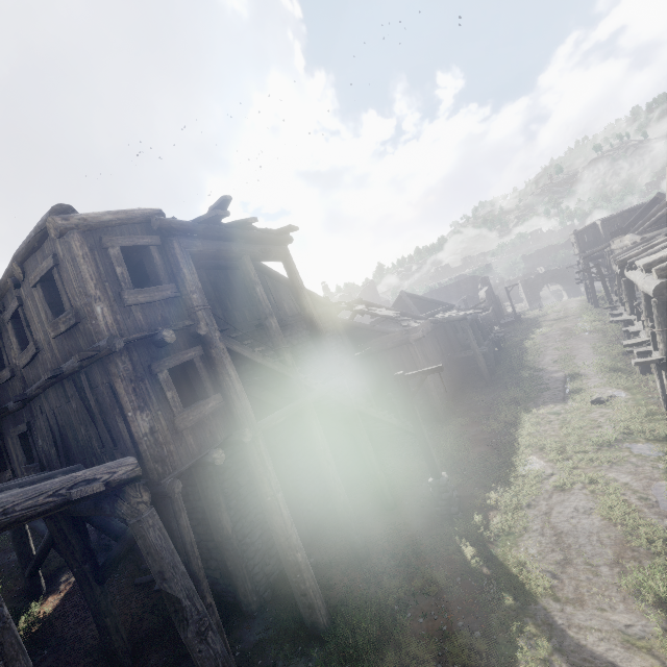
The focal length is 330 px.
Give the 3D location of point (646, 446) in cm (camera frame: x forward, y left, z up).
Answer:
(1042, -979, -353)

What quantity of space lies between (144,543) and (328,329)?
1220 centimetres

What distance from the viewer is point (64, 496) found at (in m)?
4.75

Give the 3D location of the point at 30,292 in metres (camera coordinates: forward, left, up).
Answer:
(7.59, 6.89, 0.94)

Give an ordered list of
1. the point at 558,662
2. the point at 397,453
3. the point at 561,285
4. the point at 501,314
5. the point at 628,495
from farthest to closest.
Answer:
the point at 561,285
the point at 501,314
the point at 397,453
the point at 628,495
the point at 558,662

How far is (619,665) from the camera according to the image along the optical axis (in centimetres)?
526

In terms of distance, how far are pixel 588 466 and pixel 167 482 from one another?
1200 centimetres

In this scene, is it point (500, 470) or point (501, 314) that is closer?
point (500, 470)

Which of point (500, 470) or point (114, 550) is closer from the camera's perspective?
point (114, 550)

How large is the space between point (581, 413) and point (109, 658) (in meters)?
17.6

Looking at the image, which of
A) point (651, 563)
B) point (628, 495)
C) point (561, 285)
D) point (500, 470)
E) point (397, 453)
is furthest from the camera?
point (561, 285)

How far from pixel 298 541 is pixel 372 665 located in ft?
8.73

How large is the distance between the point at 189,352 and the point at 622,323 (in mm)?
23476

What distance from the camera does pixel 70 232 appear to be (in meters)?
6.50

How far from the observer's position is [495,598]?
7148 mm

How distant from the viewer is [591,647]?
18.4ft

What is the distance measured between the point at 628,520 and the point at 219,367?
34.2 feet

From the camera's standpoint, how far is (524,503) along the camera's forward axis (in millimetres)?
9758

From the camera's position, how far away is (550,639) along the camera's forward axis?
5.89 meters

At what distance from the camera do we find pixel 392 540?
10.4 meters

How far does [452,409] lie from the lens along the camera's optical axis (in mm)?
19766

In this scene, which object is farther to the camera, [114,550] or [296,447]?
[296,447]

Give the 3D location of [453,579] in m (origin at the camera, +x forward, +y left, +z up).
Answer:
(8.12, -2.93, -6.00)
